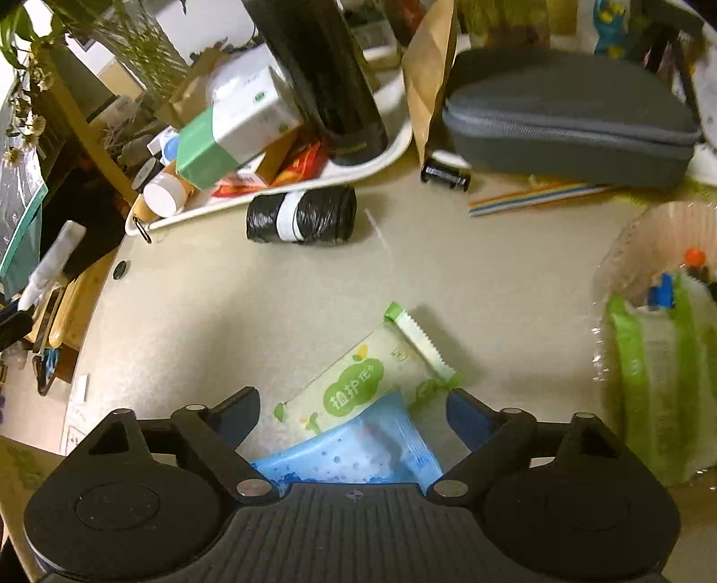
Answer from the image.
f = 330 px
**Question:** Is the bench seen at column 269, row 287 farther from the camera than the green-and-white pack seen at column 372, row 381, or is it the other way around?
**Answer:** the bench

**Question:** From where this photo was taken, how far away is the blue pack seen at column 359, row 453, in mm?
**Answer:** About 163 millimeters from the camera.

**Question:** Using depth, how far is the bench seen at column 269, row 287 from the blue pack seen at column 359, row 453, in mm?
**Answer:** Just about 168 millimeters.

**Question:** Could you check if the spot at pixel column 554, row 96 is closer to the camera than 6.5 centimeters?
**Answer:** nope

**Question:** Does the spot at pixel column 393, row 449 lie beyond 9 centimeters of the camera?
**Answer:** yep

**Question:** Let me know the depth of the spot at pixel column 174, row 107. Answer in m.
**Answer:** Depth: 0.348 meters.

